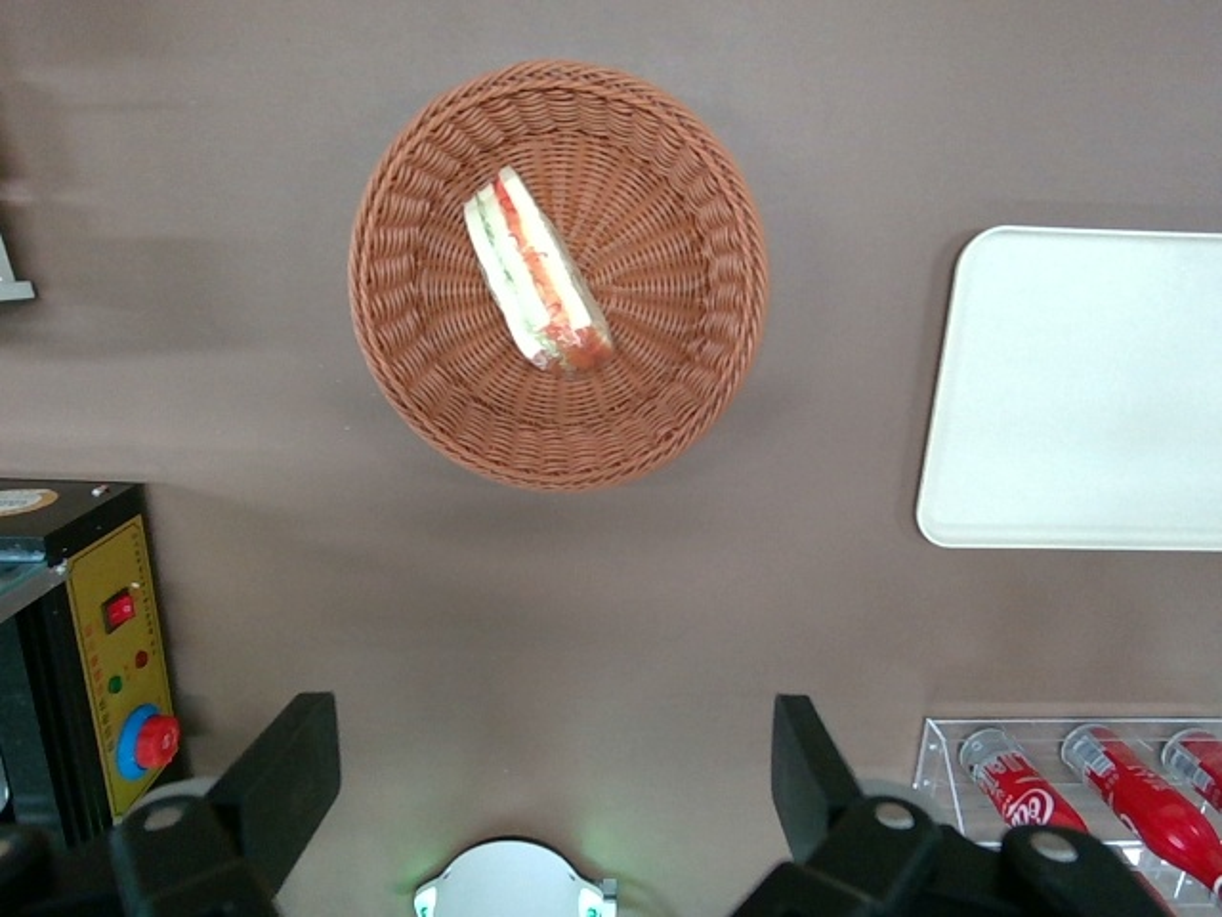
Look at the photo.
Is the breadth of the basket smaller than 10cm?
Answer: no
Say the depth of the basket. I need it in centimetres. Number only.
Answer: 56.1
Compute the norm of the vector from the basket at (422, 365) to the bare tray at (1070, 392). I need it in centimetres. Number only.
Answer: 52.4
